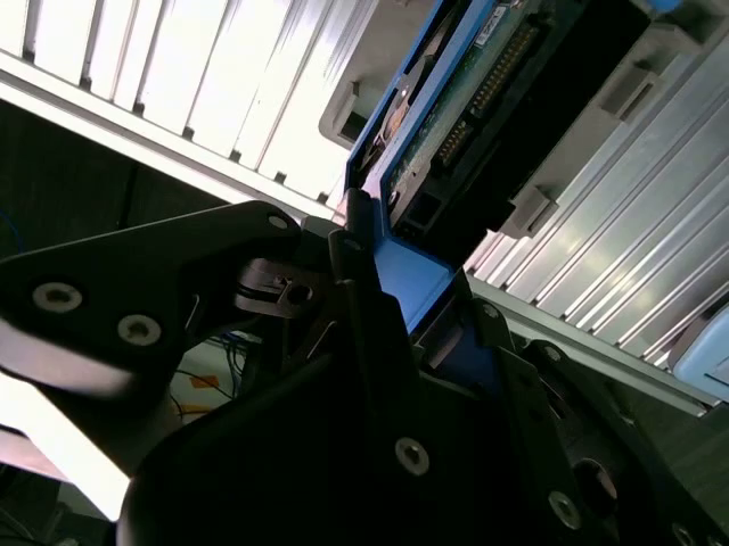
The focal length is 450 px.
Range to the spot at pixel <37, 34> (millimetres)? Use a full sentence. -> The z-distance from the camera to the spot at pixel <37, 34> is 320 millimetres.
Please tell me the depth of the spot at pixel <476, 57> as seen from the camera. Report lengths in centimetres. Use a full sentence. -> The range from the camera to the spot at pixel <476, 57> is 13 centimetres.
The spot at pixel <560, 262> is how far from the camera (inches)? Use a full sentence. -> Relative to the camera, the spot at pixel <560, 262> sits at a depth of 17 inches.
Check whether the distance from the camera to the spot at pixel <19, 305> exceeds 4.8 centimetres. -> yes
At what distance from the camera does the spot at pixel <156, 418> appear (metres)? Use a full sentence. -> The spot at pixel <156, 418> has a depth from the camera of 0.07 metres.
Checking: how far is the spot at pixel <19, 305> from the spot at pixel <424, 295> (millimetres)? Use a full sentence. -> The 3D distance between the spot at pixel <19, 305> and the spot at pixel <424, 295> comes to 98 millimetres.
